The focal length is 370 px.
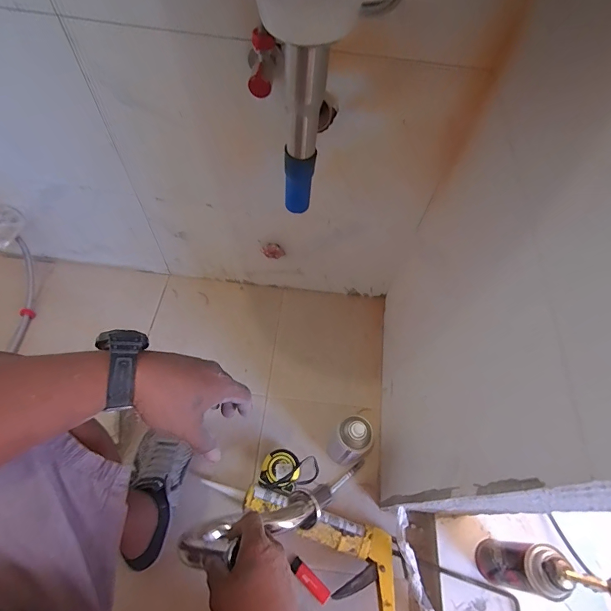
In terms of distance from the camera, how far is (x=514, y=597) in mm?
631

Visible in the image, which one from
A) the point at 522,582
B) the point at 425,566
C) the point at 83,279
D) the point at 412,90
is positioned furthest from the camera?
the point at 83,279

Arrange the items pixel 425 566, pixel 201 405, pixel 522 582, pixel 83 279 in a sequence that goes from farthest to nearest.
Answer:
pixel 83 279 > pixel 425 566 > pixel 522 582 > pixel 201 405

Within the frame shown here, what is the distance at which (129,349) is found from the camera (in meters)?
0.33

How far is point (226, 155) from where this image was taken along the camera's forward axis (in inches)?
25.94

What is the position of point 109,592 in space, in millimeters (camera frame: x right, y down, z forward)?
(-211, 310, 397)

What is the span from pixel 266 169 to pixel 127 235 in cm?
40.7

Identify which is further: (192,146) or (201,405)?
(192,146)

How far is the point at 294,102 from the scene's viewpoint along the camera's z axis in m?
0.35

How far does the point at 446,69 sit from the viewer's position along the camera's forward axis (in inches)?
18.72

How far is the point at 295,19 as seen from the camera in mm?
274

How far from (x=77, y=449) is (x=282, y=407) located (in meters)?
0.47

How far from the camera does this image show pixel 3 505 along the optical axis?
0.33m

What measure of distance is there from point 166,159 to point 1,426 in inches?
20.50

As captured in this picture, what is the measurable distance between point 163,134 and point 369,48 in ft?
1.17

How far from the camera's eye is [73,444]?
376 millimetres

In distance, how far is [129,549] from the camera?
59.7 cm

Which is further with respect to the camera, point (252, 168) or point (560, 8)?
point (252, 168)

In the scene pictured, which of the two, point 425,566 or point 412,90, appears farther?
point 425,566

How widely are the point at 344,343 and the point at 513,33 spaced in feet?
2.08

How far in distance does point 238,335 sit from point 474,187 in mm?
588

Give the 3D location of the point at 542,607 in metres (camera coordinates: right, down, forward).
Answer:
(0.407, 0.520, 0.631)

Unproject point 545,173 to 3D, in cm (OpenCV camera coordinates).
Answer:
(35.4, -19.5, 54.3)
